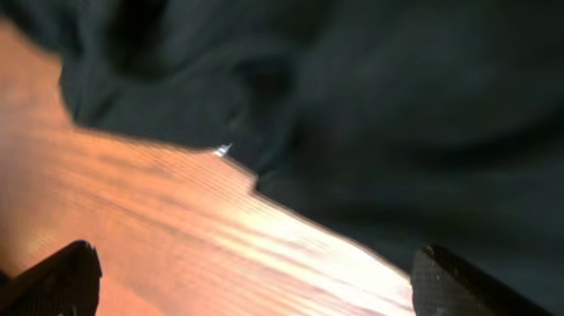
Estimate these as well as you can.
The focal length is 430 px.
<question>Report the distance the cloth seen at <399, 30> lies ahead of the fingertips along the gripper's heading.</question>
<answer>7.6 cm</answer>
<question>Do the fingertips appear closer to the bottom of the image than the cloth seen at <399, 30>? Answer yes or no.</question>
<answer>yes</answer>
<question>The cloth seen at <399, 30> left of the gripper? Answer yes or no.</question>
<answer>no</answer>
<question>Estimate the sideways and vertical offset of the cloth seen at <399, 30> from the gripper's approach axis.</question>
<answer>right by 5.1 cm, then up by 3.4 cm</answer>
